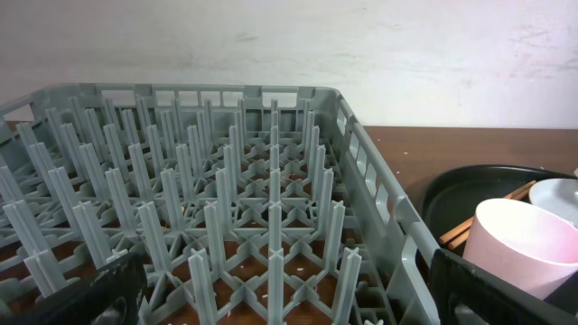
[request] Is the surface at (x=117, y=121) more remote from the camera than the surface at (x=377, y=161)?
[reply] Yes.
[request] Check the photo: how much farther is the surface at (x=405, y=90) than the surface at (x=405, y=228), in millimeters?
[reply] 371 millimeters.
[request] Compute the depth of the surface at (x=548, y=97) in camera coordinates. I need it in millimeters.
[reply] 628 millimeters.
